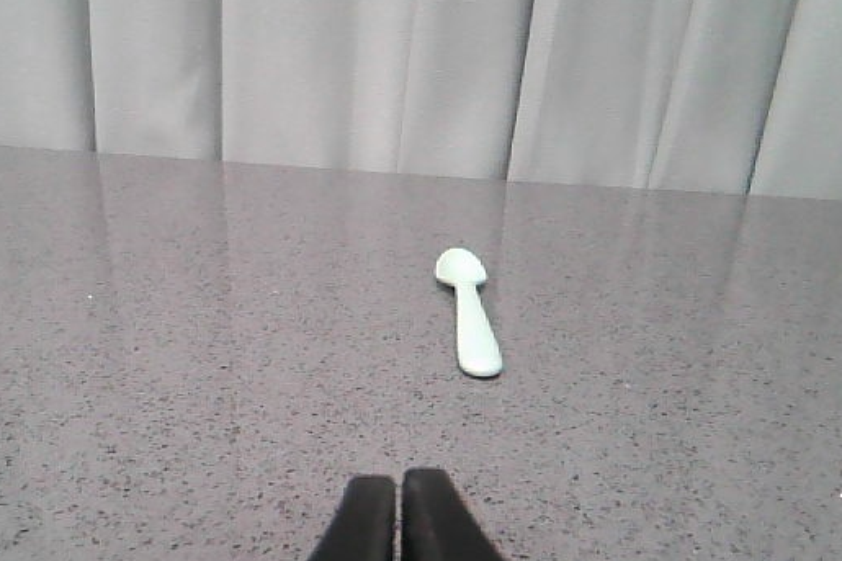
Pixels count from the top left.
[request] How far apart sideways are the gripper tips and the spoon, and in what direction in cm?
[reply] 5.0 to the right
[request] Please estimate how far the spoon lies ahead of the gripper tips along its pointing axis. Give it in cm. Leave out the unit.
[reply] 38.7
